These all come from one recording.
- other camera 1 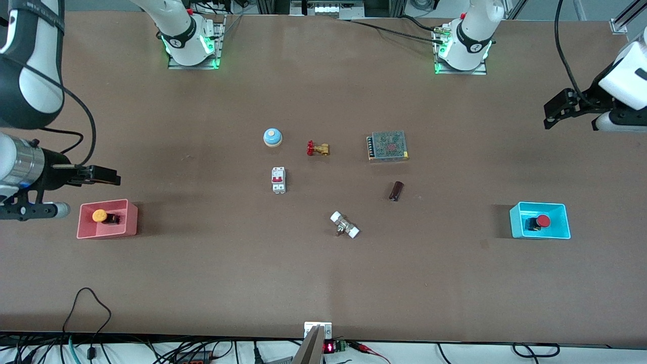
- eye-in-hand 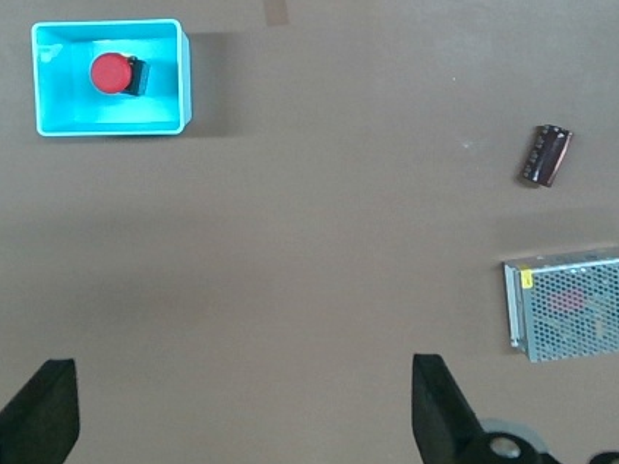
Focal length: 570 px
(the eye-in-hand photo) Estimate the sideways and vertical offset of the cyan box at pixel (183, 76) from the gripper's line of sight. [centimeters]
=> Left: 8.8 centimeters, then up: 10.4 centimeters.
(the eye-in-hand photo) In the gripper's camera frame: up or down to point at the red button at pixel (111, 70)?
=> Up.
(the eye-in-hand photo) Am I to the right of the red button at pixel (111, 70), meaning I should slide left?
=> Yes.
